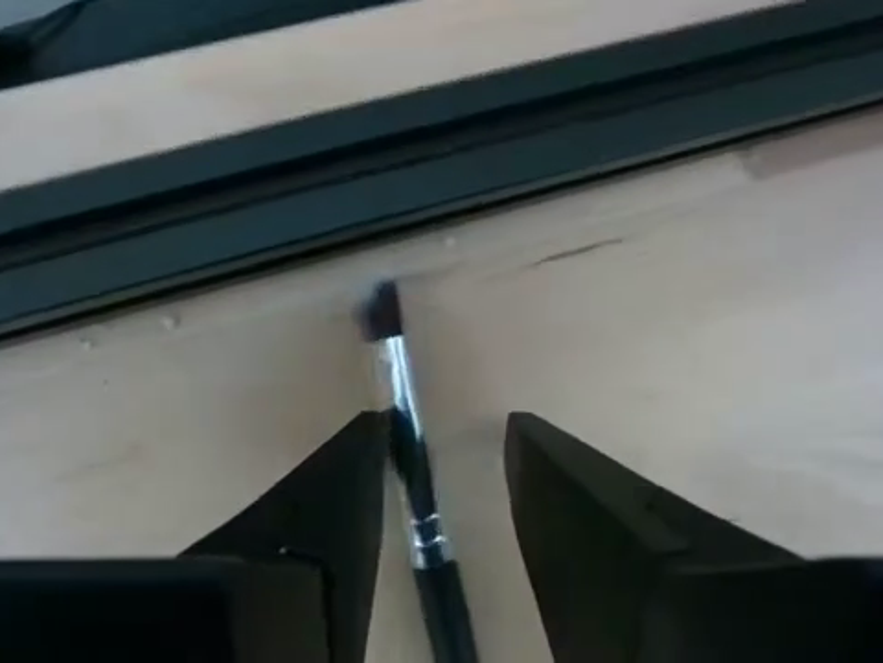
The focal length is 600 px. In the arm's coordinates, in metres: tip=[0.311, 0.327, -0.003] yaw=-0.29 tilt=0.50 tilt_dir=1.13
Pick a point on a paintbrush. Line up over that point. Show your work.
Paintbrush: at (407, 415)
Going straight down, the gripper lands at: (451, 441)
Offset right in the picture ~ -0.008 m
Offset up in the picture ~ 0.005 m
Picture right, in the arm's axes = (cos(yaw), sin(yaw)) = (cos(-0.29), sin(-0.29)) = (0.958, -0.286)
Picture up, in the arm's axes = (-sin(yaw), cos(yaw)) = (0.286, 0.958)
Move = offset right * picture right + offset up * picture up = -0.008 * (0.958, -0.286) + 0.005 * (0.286, 0.958) = (-0.006, 0.007) m
Goal = tip + move = (0.311, 0.327) + (-0.006, 0.007) = (0.305, 0.334) m
Length of the move = sqrt((-0.006)**2 + 0.007**2) = 0.009 m
Already lined up (within 0.02 m)? 0.009 < 0.02, so yes
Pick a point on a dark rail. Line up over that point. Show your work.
Dark rail: at (357, 175)
Going straight down, the gripper lands at: (451, 441)
Offset right in the picture ~ -0.017 m
Offset up in the picture ~ 0.044 m
Picture right, in the arm's axes = (cos(yaw), sin(yaw)) = (cos(-0.29), sin(-0.29)) = (0.958, -0.286)
Picture up, in the arm's axes = (-sin(yaw), cos(yaw)) = (0.286, 0.958)
Move = offset right * picture right + offset up * picture up = -0.017 * (0.958, -0.286) + 0.044 * (0.286, 0.958) = (-0.004, 0.047) m
Goal = tip + move = (0.311, 0.327) + (-0.004, 0.047) = (0.307, 0.374) m
Length of the move = sqrt((-0.004)**2 + 0.047**2) = 0.047 m
Already lined up (within 0.02 m)? 0.047 >= 0.02, so no
